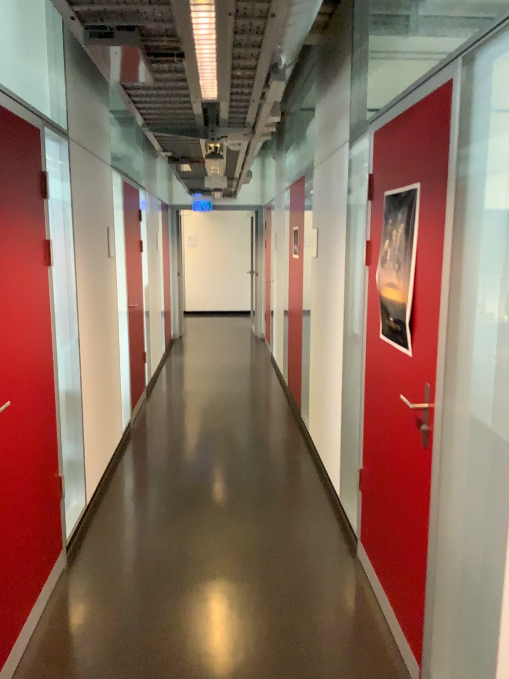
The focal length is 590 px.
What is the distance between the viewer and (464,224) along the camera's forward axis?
1.86 m

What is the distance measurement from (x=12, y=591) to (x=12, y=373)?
83 centimetres

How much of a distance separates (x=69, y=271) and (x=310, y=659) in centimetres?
209

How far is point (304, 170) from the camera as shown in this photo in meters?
4.82

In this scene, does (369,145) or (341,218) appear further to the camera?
(341,218)

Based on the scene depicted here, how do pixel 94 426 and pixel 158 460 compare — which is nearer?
pixel 94 426

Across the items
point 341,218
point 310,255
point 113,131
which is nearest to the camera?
point 341,218

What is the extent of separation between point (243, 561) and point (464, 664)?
1.40m

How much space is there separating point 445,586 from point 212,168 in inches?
152

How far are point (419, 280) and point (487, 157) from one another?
1.56 feet

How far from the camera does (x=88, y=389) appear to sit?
350 centimetres

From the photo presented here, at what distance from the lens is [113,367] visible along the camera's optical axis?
429 centimetres

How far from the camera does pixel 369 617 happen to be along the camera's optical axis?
100 inches

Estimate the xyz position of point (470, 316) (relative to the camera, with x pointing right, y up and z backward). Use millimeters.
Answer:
(676, 71, -1851)

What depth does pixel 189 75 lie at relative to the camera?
243 cm

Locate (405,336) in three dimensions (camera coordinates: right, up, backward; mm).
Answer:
(561, 11, -2190)

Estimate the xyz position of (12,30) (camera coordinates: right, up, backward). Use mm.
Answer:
(-1082, 1384, -2638)

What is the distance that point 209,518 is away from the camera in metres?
3.45

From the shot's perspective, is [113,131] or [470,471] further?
[113,131]

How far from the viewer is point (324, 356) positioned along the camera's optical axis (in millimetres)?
3918

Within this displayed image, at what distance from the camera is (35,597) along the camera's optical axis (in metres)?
2.54

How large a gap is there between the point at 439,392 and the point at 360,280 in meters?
1.24

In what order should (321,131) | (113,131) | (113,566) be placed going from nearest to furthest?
(113,566) → (321,131) → (113,131)
